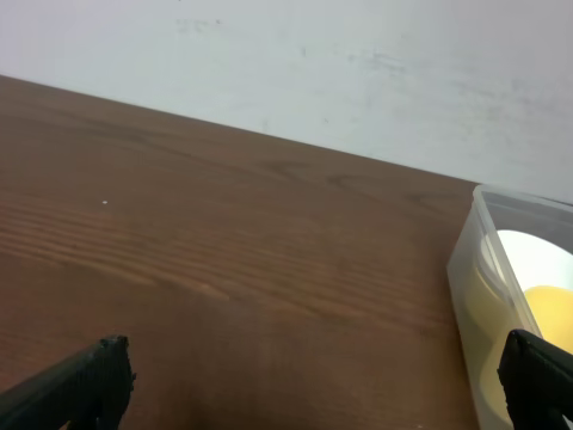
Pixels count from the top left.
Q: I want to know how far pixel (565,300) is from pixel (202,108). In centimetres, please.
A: 51.0 cm
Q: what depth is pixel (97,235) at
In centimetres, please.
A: 35.5 cm
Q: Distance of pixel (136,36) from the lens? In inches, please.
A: 21.3 in
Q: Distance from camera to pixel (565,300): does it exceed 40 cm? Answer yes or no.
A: No
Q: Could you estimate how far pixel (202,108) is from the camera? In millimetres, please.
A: 588 mm
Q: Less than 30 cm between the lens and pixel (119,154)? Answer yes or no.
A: No
